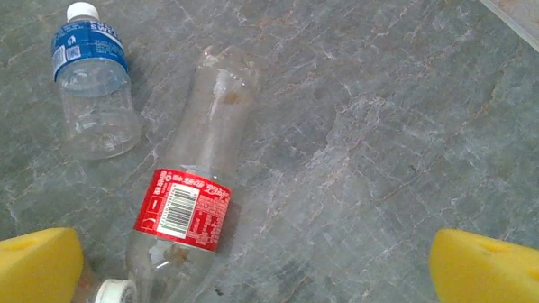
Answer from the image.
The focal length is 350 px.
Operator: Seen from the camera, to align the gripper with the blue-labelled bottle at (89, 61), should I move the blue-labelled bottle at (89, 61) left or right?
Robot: right
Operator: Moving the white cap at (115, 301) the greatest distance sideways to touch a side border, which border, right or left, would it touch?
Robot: right
